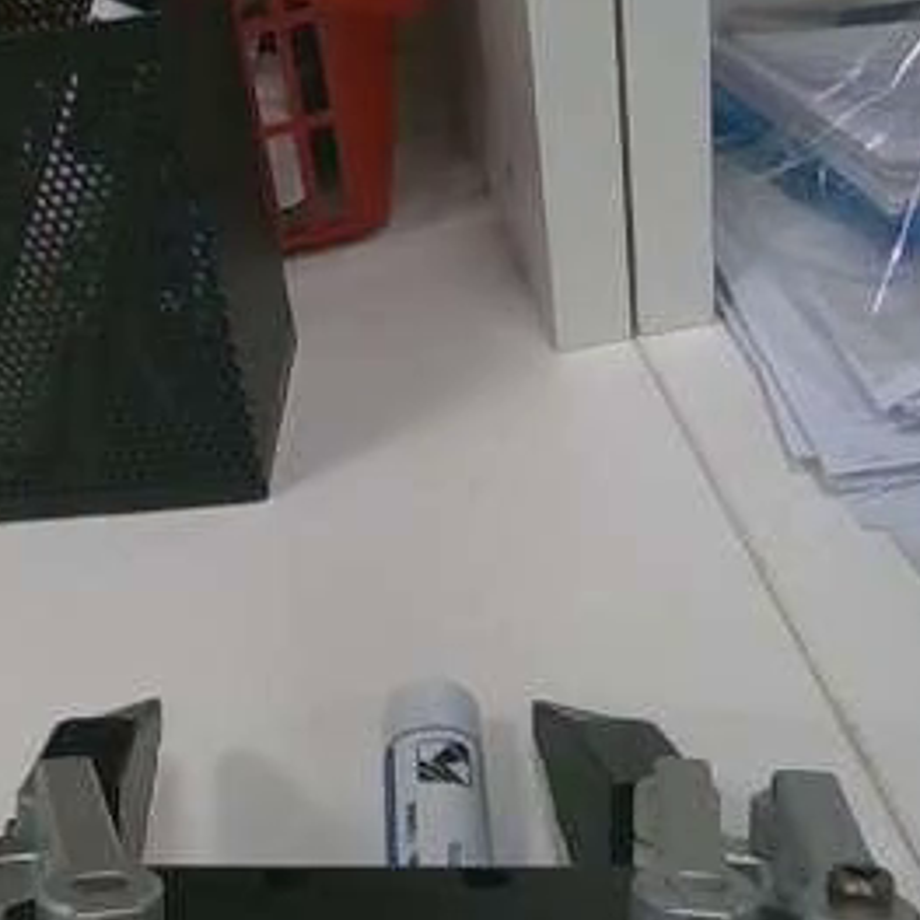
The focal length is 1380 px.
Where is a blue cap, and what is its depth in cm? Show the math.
Pixel: (432, 708)
Endpoints: (386, 706), (477, 710)
Size in the image = √((477 - 386)² + (710 - 706)²) = 91 px
True size ≈ 1.5 cm
Depth = focal length × true size / size in the image = 1380 × 1.5 / 91 = 22.7 cm
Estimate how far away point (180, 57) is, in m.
0.261
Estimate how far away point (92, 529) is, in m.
0.307
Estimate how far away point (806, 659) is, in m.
0.237
